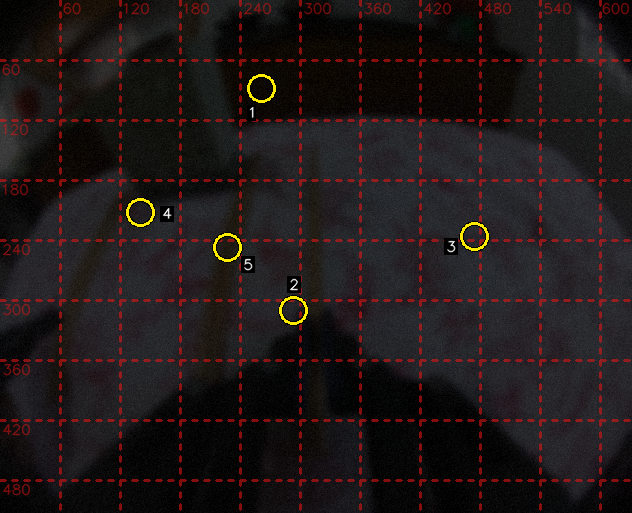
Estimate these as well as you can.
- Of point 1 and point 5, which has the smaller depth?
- point 5
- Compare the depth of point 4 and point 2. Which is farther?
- point 4
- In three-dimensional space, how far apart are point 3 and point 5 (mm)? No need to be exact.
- 184 mm
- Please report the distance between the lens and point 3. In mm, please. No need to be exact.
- 158 mm
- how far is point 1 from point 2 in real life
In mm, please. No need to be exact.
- 1324 mm
